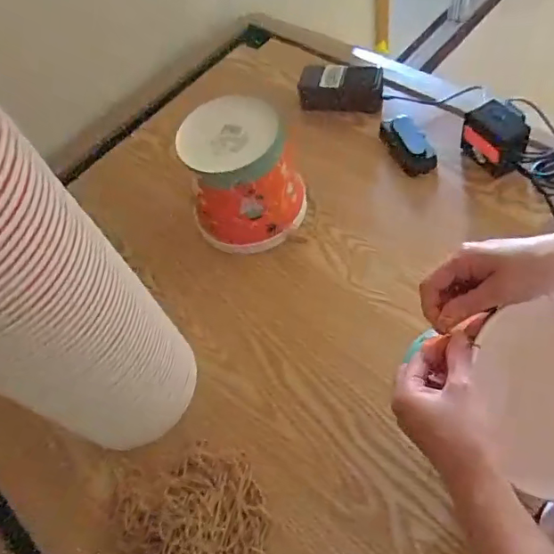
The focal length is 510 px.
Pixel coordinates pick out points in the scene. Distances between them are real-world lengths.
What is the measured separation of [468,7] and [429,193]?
2.041 meters

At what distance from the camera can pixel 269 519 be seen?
0.529 m

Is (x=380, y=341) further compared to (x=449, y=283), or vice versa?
(x=380, y=341)

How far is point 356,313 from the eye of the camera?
25.38 inches

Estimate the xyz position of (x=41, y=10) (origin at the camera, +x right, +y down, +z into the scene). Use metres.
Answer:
(-0.560, -0.634, 1.219)

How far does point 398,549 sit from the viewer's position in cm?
50.5

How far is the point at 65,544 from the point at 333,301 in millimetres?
406

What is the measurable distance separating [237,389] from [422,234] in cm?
33.0

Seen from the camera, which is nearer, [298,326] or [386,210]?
[298,326]

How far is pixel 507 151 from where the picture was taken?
2.225 ft

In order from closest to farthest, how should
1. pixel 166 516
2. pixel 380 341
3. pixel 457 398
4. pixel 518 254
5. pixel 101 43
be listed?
pixel 457 398 → pixel 518 254 → pixel 166 516 → pixel 380 341 → pixel 101 43

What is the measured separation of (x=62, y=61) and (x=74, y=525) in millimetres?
1147

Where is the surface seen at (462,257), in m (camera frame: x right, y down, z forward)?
(0.150, -0.016, 0.416)

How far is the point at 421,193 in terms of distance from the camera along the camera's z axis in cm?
74.3

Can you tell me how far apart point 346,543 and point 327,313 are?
0.847 ft

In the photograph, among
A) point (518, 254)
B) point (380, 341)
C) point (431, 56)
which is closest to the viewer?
point (518, 254)

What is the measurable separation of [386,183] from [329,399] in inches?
13.48

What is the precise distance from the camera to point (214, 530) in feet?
1.681

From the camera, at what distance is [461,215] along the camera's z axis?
713 millimetres

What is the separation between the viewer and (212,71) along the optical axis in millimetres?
898

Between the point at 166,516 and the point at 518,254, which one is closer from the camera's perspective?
the point at 518,254

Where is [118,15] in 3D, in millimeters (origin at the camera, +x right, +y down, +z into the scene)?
(-380, -625, 1227)

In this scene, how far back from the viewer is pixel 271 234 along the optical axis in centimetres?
69.6
